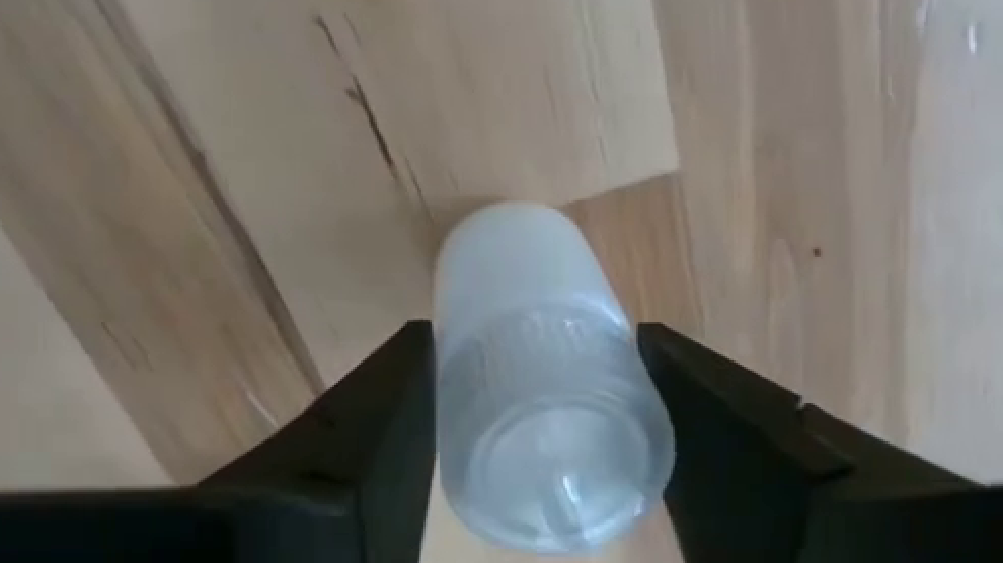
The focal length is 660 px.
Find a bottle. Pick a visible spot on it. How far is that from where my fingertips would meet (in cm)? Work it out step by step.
Where the fingertips would meet: at (545, 345), depth ≈ 10.9 cm
Bottle: at (556, 438), depth ≈ 8.1 cm
Ahead = object depth - fingertip depth = 8.1 - 10.9 = -2.8 cm
Right of the fingertips ≈ -0.1 cm
Down from the fingertips ≈ 0.7 cm
Straight-line distance = √(ahead² + right² + down²) = √((-2.8)² + (-0.1)² + 0.7²) = 2.9 cm
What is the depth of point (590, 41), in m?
0.12
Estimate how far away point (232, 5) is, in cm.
11.0
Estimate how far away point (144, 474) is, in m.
0.15
